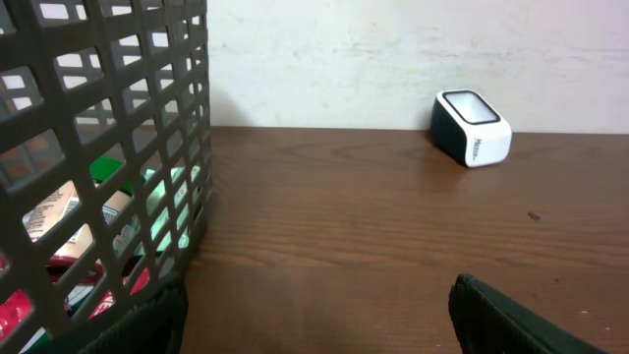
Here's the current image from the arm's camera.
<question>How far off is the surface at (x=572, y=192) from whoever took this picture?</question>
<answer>about 17.4 in</answer>
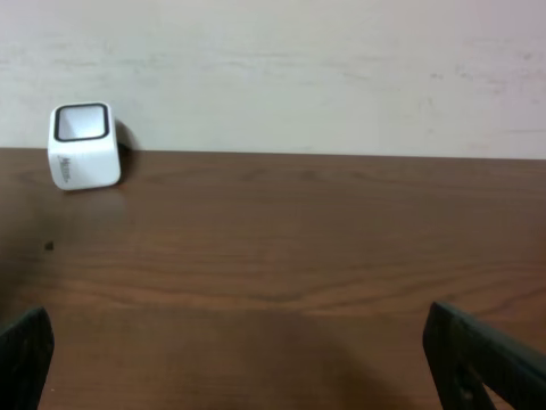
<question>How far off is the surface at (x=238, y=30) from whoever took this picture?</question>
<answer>about 20.1 in</answer>
